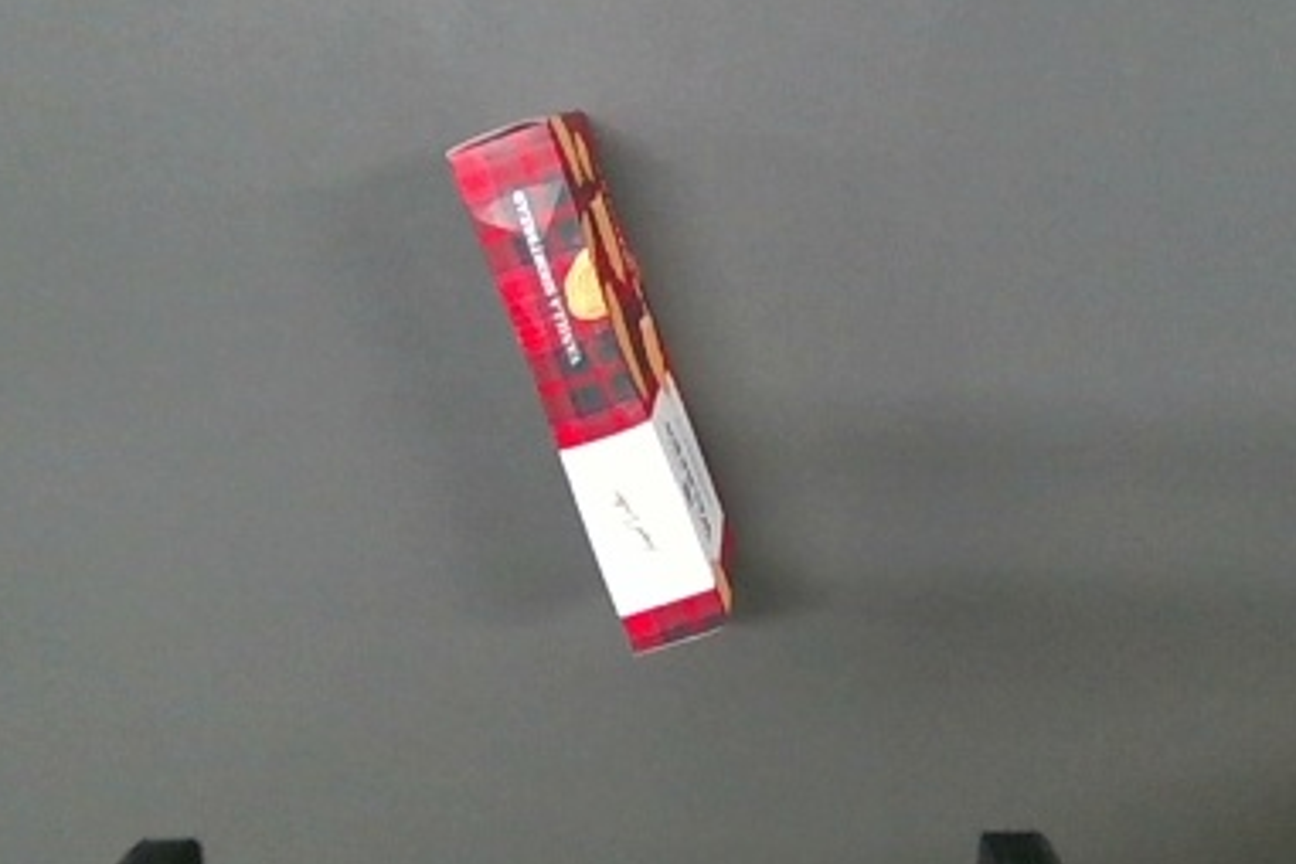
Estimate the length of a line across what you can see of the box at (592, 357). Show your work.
True span ≈ 20.9 cm
Edge pixels: (512, 128), (690, 635)
Apparent span = √((690 − 512)² + (635 − 128)²) = 537 px
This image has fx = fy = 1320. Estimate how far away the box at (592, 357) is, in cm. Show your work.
Distance from the camera = focal length × true span ÷ apparent span = 1320 × 20.9 ÷ 537 = 51.4 cm
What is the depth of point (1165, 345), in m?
0.60
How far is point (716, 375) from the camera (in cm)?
60.8
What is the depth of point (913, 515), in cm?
62.0
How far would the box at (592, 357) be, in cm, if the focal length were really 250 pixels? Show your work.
Distance from the camera = focal length × true span ÷ apparent span = 250 × 20.9 ÷ 537 = 9.7 cm
